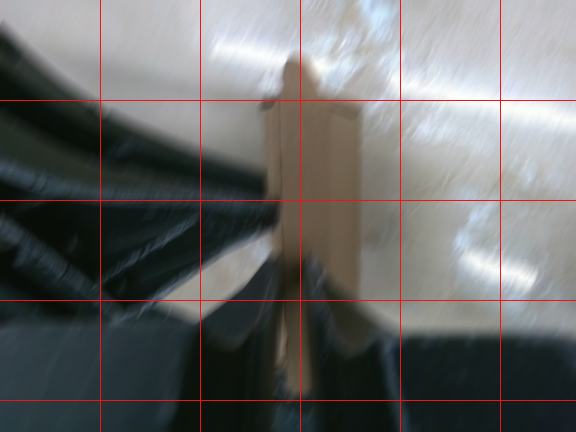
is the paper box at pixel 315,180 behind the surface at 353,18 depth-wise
No
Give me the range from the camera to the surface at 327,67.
Depth: 8.6 inches.
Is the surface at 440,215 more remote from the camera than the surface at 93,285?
Yes
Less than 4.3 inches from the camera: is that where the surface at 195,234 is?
No
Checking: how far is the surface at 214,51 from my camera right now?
Somewhere near 9.3 inches.
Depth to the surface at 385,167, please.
I'd estimate 8.7 inches.
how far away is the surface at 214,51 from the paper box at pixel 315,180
~5.7 inches
